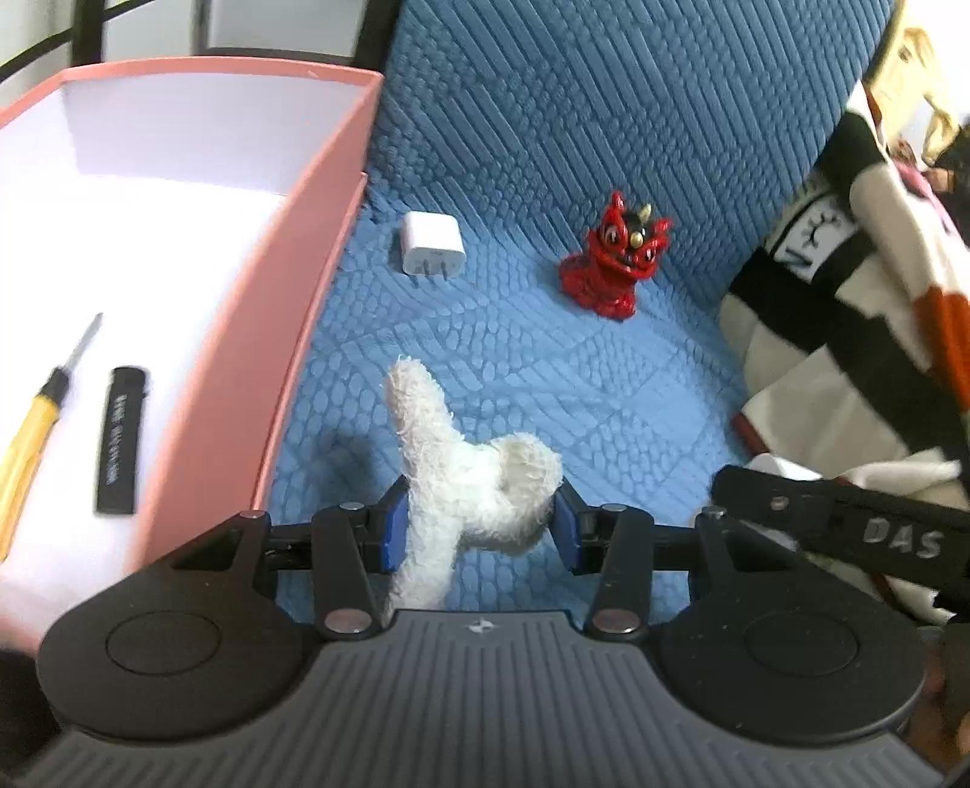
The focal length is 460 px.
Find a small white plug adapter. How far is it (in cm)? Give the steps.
Pixel: (431, 244)
Endpoints: (400, 243), (463, 244)
Size in pixels = sqrt((463 - 400)**2 + (244 - 243)**2) = 63 px
True size ~ 4.4 cm
Depth = focal length * true size / size in pixels = 460 * 4.4 / 63 = 32.1 cm
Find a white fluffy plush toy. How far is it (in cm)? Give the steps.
Pixel: (468, 480)
Endpoints: (408, 486), (558, 487)
Size in pixels = sqrt((558 - 408)**2 + (487 - 486)**2) = 150 px
True size ~ 4.8 cm
Depth = focal length * true size / size in pixels = 460 * 4.8 / 150 = 14.7 cm
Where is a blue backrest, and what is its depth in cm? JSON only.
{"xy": [605, 90], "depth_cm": 27.4}
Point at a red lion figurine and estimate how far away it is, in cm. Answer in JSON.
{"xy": [614, 261], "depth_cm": 31.4}
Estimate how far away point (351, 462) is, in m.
0.22
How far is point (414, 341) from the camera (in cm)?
28.1
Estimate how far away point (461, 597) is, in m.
0.20
